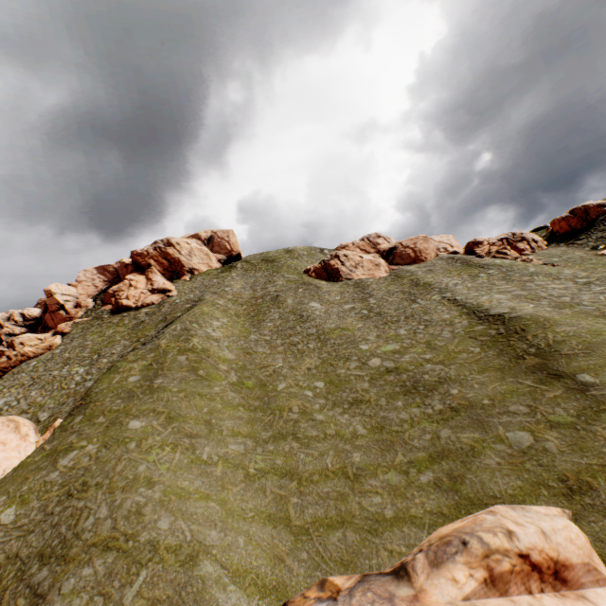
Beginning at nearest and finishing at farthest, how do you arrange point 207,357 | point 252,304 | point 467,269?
point 207,357 < point 467,269 < point 252,304

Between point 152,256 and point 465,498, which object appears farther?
point 152,256

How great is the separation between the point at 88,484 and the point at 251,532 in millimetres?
9805

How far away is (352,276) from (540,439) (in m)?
42.3

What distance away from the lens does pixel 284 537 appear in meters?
14.4

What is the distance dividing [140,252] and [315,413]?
62.0 metres

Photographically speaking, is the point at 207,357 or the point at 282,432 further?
the point at 207,357

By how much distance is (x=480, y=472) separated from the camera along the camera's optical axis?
15477 mm

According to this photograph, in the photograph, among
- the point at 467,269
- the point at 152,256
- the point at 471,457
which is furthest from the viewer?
the point at 152,256

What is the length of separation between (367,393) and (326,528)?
11.4 m

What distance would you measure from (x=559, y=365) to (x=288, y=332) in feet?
85.6

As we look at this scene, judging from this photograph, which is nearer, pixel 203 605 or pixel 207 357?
pixel 203 605

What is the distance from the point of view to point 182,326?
36969 millimetres

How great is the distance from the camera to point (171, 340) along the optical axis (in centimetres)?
3381

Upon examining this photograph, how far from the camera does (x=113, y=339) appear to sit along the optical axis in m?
50.2

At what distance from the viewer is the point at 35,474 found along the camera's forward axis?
727 inches

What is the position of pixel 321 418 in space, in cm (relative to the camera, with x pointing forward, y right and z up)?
(2291, 140, -877)

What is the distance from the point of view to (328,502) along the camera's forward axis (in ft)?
52.6

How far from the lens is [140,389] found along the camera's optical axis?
25969 mm

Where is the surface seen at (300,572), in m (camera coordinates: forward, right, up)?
(12.87, -0.10, -11.44)

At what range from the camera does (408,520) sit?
14.3 m

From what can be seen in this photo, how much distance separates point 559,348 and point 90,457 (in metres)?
32.4

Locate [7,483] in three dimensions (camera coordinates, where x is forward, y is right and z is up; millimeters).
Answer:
(18625, -18188, -11088)
